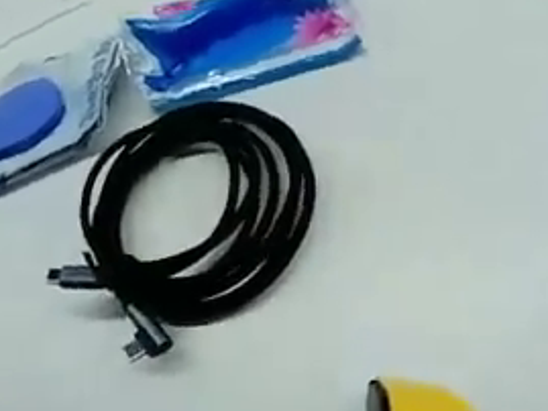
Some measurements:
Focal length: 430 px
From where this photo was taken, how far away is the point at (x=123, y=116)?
The point at (x=123, y=116) sits about 249 millimeters away.
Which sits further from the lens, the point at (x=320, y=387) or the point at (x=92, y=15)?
That would be the point at (x=92, y=15).
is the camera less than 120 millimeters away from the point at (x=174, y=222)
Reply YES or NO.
NO
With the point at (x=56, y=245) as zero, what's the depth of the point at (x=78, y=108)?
It's 44 millimeters deeper.
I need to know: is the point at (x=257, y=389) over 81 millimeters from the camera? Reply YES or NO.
YES
